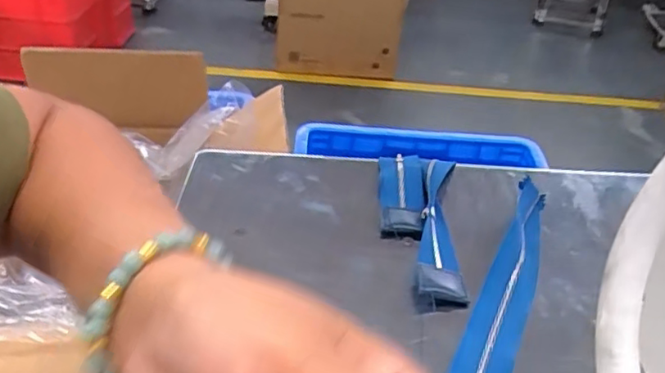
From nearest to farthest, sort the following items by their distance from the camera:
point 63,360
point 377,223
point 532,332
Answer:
point 532,332 < point 377,223 < point 63,360

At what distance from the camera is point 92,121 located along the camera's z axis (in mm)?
345

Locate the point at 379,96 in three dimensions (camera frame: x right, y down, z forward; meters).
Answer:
(0.203, -0.390, 2.569)

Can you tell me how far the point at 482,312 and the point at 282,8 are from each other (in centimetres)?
223.4

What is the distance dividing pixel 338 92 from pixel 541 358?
218.6 cm

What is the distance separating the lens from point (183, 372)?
0.179 m

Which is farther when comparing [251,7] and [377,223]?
[251,7]

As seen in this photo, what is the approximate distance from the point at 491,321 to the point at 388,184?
140 millimetres

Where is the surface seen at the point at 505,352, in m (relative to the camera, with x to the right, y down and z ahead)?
(0.102, 0.097, 0.349)

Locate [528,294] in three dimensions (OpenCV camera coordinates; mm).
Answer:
(129, 71, 392)

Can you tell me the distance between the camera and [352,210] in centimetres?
44.8

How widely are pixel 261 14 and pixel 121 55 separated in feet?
6.567

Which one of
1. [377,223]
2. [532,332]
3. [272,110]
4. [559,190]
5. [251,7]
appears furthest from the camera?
[251,7]

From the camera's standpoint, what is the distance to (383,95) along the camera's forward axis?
257.8 cm

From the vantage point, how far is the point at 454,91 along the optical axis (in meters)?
2.543

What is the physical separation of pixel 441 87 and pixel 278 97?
6.143ft

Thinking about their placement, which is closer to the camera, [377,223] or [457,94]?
[377,223]

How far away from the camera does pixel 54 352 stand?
53.9cm

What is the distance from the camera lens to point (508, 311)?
0.378 metres

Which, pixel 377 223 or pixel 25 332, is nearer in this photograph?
pixel 377 223

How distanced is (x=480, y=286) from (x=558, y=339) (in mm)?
57

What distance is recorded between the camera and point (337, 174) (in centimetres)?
48.7

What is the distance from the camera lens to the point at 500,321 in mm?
372
